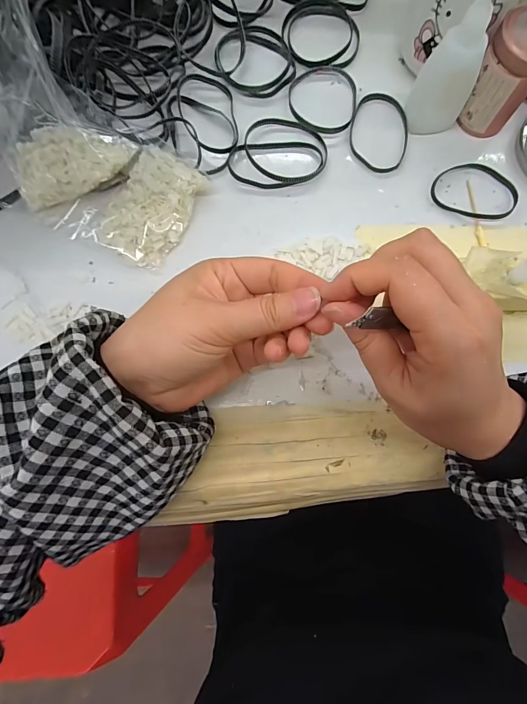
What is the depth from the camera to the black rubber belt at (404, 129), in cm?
27.3
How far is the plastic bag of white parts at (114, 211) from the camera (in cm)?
23.8
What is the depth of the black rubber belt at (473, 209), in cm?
27.1
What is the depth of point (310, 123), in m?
0.269
